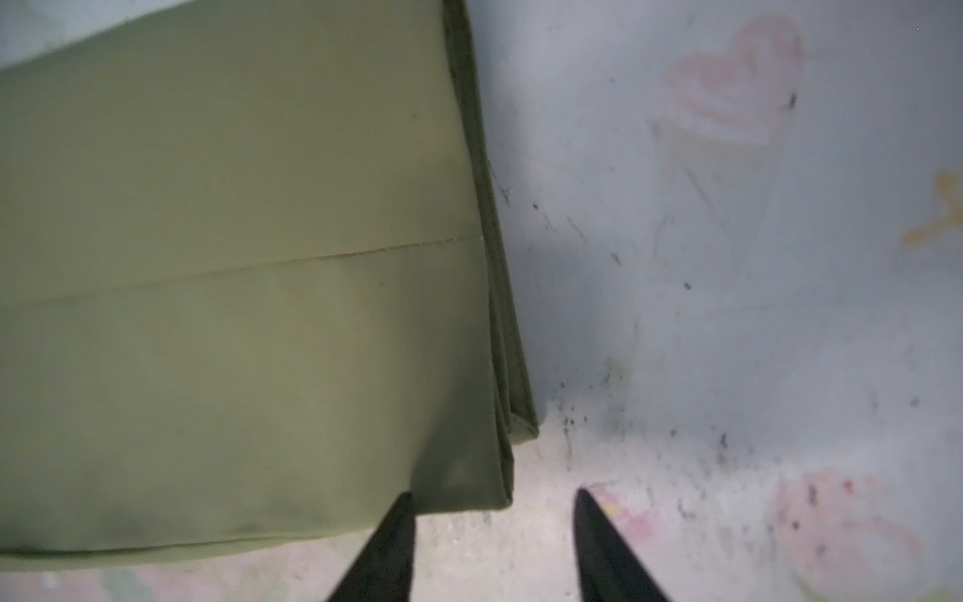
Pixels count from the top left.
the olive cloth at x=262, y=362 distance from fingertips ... 0.087 m
